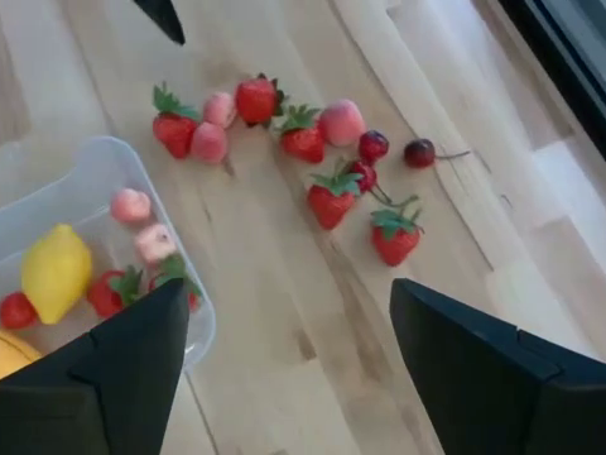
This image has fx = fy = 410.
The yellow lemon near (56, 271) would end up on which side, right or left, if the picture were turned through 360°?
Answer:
left
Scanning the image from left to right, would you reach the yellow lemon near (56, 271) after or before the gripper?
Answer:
before
